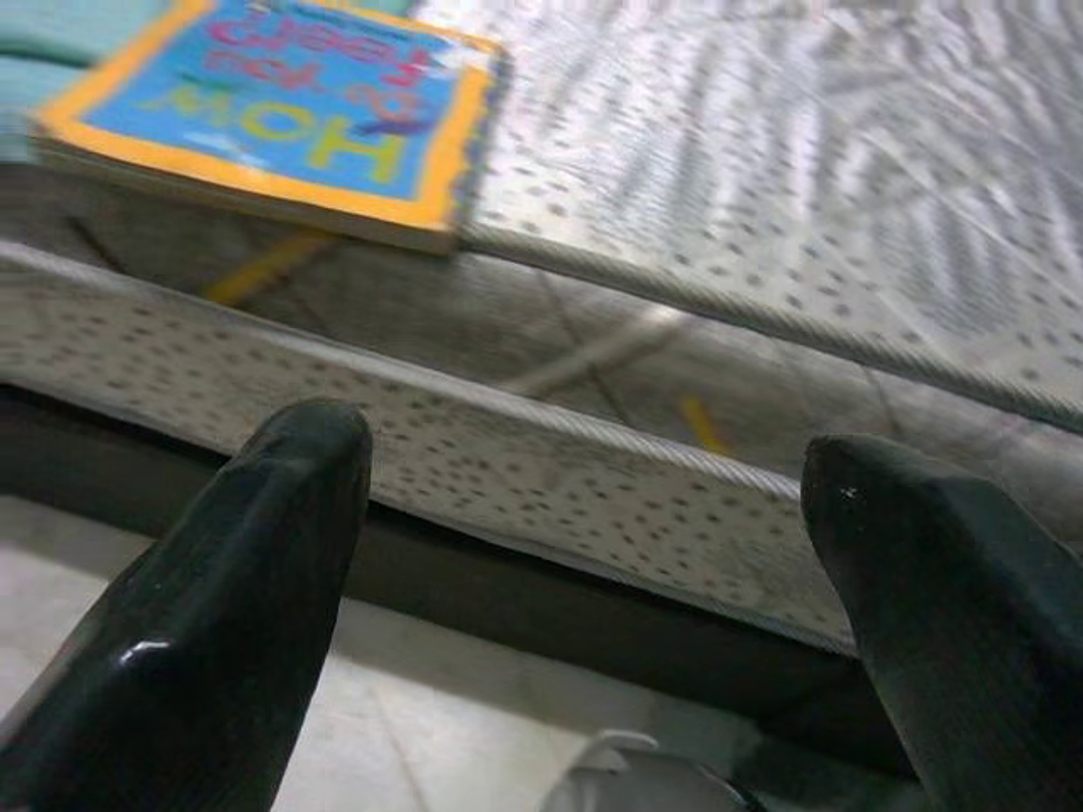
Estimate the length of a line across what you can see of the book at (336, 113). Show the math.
Actual size ≈ 17.1 cm
Edges: (105, 62), (480, 146)
Apparent size = √((480 - 105)² + (146 - 62)²) = 384 px
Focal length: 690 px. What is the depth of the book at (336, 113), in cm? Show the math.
Distance = focal length × actual size / apparent size = 690 × 17.1 / 384 = 30.7 cm
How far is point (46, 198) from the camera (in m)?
0.30
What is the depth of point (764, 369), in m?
0.29
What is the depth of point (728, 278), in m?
0.31
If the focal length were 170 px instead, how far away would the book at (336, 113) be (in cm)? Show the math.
Distance = focal length × actual size / apparent size = 170 × 17.1 / 384 = 7.6 cm
